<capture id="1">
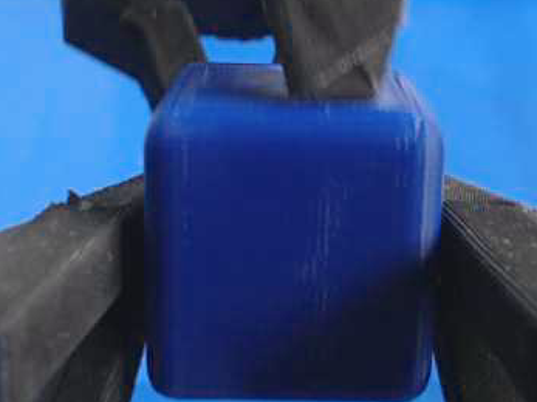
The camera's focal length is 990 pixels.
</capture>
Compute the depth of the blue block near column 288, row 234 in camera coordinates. 12.7 centimeters
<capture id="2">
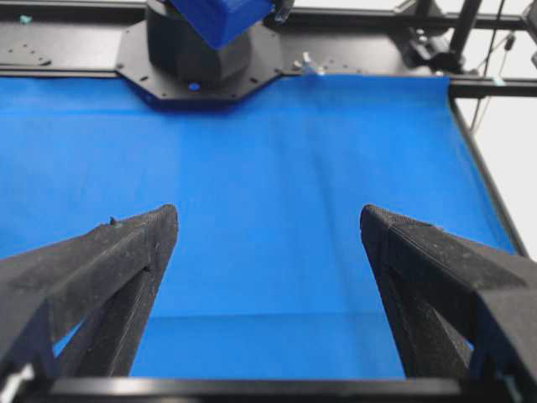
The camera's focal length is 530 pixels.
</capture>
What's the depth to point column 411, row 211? 53.0 centimeters
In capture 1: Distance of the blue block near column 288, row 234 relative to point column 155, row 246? 1.8 centimeters
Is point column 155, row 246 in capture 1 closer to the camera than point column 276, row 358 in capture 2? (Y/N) Y
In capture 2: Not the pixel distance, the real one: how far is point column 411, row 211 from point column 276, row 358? 21.0 centimeters
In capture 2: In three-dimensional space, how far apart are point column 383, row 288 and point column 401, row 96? 54.0 centimeters
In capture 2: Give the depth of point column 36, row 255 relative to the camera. 11.3 centimeters
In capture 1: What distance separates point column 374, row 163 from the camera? 12.4 centimeters
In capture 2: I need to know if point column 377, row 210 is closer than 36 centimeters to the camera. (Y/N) Y
